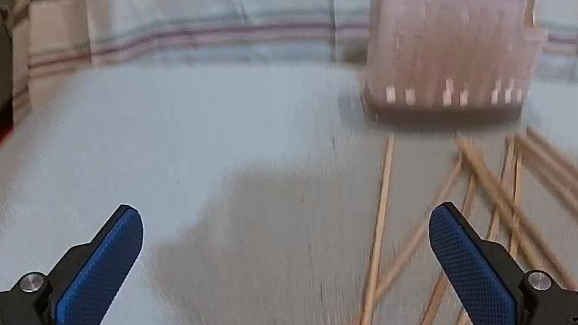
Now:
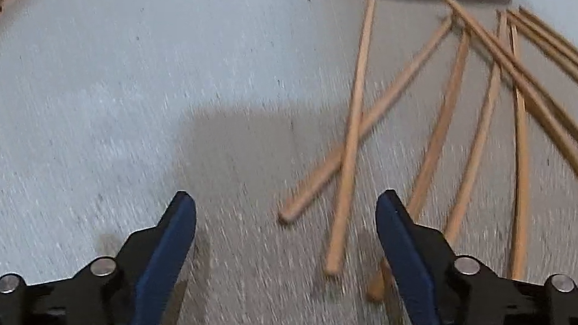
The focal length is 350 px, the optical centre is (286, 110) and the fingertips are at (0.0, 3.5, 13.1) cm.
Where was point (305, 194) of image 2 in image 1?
out of view
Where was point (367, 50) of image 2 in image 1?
[385, 210]
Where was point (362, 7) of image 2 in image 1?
[381, 155]
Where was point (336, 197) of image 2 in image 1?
out of view
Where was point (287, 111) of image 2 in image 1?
[316, 273]
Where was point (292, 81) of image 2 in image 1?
[321, 243]
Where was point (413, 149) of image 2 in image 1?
[416, 306]
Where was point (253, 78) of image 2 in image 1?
[287, 239]
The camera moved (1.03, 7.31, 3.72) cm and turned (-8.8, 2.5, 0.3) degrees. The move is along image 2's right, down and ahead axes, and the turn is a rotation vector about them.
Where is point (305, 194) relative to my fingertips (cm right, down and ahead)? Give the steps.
In image 1: out of view, so can't triangulate
Estimated depth: about 14.6 cm
Right of the camera = (x - centre x) * depth / focal length = (305 - 286) * 14.6 / 350 = 0.8 cm
Down from the camera = (y - centre y) * depth / focal length = (194 - 110) * 14.6 / 350 = 3.5 cm
Offset = (right, down, depth) - fingertips = (0.8, 3.5, 14.6) - (0.0, 3.5, 13.1) = (0.8, 0.0, 1.5) cm
Would closing now pinch that exact spot? maybe
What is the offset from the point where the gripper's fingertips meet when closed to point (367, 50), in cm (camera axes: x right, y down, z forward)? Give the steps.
In image 1: (385, 210)
Lens distortion: small
With the camera's turn undone = (385, 210) rotated by (8.8, -2.5, -0.3) degrees = (366, 153)
Shift in y = 153 - 50 = 103 px
Pixels from centre = 153 - 110 = 43 px
Depth = (focal length * move down - pixels from centre * move ahead) / shift = (350 * 7.31 - 43 * 3.72) / 103 = (2558.5 - 159.96) / 103 = 2398.54 / 103 = 23.3 cm
Right of the camera: about 5.6 cm
Down from the camera: about -4.2 cm
Offset = (right, down, depth) - fingertips = (5.6, -4.2, 23.3) - (0.0, 3.5, 13.1) = (5.6, -7.7, 10.2) cm
Would closing now pinch that exact spot? no
